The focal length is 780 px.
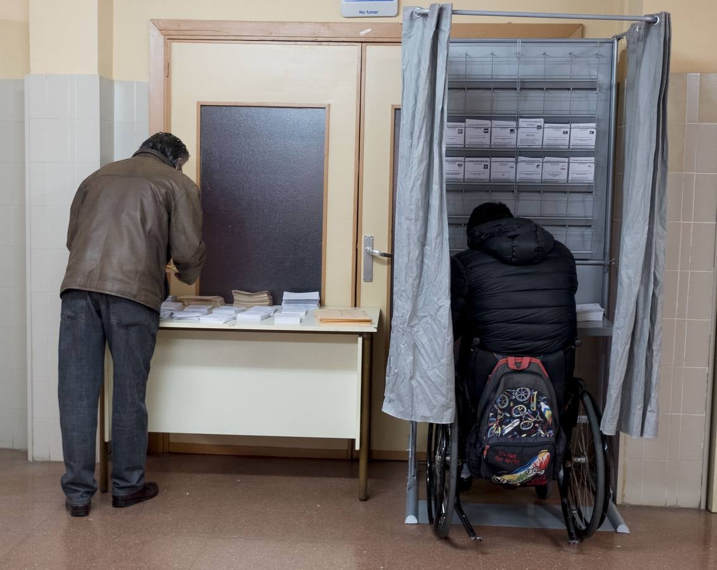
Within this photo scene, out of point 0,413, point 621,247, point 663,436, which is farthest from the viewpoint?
point 0,413

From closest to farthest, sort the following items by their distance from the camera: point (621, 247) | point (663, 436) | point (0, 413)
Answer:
point (621, 247) < point (663, 436) < point (0, 413)

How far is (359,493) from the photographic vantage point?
3455 mm

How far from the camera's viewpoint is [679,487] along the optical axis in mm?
3436

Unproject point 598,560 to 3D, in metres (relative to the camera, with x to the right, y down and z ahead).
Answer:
(0.88, 1.01, 2.87)

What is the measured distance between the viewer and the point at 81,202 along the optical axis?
326 centimetres

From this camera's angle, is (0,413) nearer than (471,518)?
No

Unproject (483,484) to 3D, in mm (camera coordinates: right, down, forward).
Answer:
(594, 946, 3715)

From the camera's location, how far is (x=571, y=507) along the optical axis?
3.04 m

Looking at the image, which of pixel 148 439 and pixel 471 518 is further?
pixel 148 439

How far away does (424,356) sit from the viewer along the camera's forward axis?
9.16ft

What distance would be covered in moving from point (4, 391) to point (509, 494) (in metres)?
2.62

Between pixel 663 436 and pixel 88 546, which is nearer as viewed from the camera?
pixel 88 546

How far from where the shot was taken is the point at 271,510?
10.8ft

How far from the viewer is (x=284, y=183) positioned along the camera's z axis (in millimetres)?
3971

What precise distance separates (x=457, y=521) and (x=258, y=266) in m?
1.61

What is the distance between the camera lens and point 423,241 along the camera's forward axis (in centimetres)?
280

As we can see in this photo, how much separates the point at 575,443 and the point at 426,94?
5.83ft

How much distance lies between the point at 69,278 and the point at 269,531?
1.27 meters

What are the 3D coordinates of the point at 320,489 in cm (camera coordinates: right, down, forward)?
(-17, 93, 358)

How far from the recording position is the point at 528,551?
2936 millimetres

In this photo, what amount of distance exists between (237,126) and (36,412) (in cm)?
174

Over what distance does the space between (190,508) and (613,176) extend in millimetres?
2321
